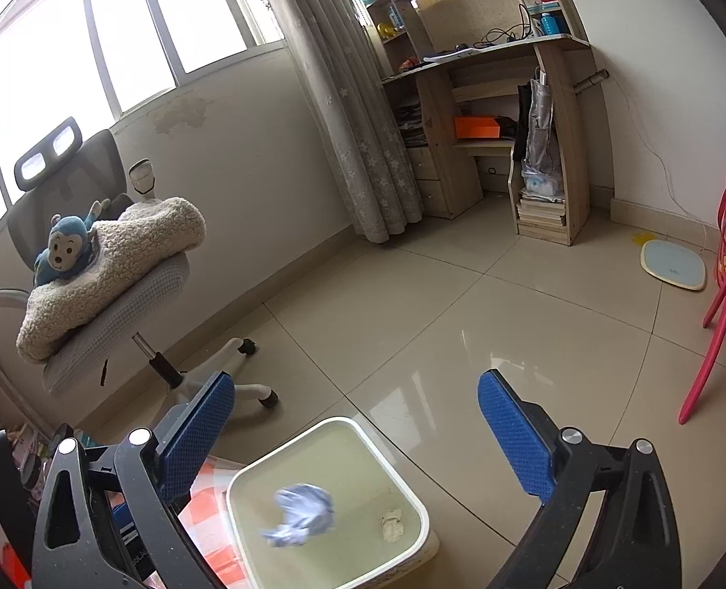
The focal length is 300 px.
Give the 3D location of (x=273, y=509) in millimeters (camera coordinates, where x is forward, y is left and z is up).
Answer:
(364, 138, -336)

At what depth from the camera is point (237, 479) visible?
1.115 ft

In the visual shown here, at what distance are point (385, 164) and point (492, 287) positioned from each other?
2.180 feet

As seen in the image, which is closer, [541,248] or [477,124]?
[541,248]

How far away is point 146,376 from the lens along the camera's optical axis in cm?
110.1

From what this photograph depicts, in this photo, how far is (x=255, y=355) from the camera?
3.392ft

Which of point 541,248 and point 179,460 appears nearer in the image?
point 179,460

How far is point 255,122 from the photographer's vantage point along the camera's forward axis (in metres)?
1.092

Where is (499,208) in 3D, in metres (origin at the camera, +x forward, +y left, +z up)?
(1.280, -0.650, 0.406)

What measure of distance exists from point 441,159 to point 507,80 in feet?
1.600

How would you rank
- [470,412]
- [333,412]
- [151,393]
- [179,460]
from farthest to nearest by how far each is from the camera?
[151,393]
[333,412]
[470,412]
[179,460]

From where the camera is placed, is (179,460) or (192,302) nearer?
(179,460)

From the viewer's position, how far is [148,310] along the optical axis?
1.554 feet

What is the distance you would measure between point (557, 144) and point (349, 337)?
3.001ft

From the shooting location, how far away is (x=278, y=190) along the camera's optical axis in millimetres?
1251

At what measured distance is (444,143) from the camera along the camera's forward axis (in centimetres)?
119.3

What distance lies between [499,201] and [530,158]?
1.854 feet

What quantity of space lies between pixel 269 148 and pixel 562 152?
1147mm

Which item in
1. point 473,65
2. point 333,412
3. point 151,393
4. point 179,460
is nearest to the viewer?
point 179,460

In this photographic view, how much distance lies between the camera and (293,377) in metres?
0.879

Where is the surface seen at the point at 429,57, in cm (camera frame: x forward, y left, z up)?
(77.1, -23.3, 80.9)

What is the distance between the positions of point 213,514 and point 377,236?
1.173 m

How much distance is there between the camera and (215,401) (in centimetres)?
9.1
